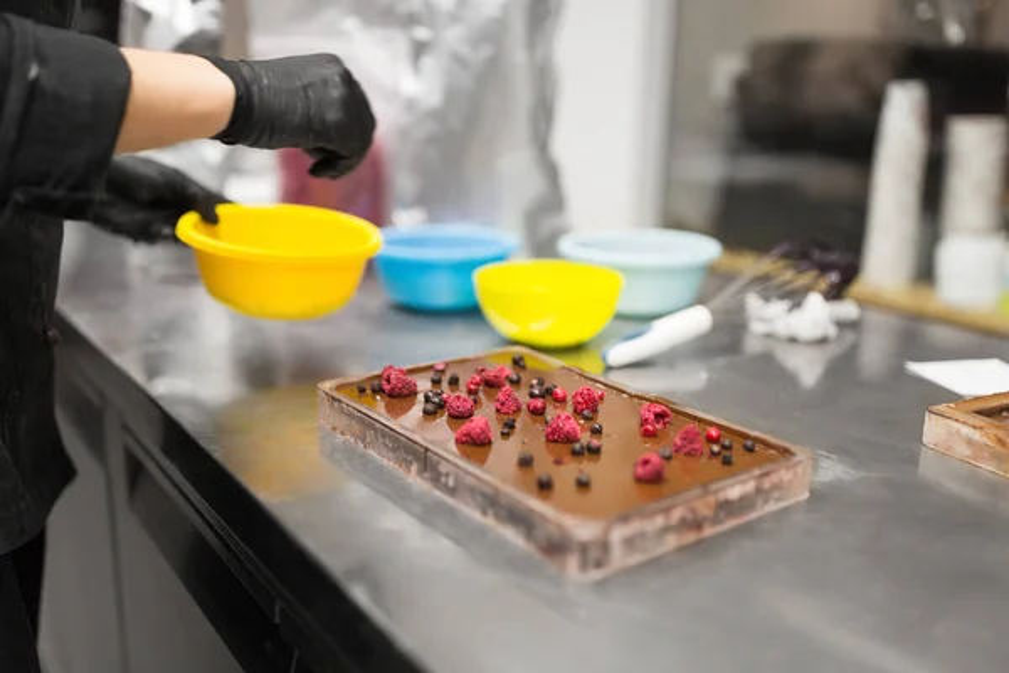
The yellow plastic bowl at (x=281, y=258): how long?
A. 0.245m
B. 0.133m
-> B
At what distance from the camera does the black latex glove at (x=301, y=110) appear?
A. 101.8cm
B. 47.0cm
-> A
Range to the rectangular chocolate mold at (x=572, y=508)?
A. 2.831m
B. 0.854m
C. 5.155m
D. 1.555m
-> B
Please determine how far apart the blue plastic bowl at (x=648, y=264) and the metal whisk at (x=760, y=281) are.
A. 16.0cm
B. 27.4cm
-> A
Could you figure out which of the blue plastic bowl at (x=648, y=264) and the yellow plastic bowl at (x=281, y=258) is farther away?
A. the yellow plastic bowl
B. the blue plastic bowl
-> B
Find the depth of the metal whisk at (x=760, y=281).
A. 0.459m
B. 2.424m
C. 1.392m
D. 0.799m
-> C
